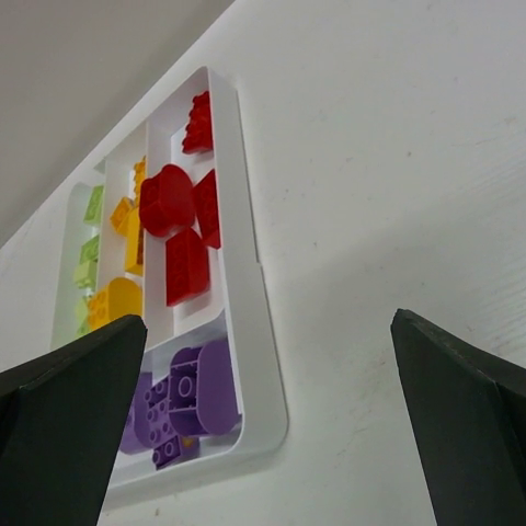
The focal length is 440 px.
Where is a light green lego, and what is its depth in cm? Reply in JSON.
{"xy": [91, 218], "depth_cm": 50.3}
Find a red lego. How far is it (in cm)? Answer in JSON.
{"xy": [186, 252], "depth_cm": 36.3}
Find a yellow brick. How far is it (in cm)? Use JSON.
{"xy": [135, 232], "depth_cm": 40.8}
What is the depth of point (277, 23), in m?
0.422
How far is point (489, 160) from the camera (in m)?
0.247
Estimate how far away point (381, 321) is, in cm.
26.1
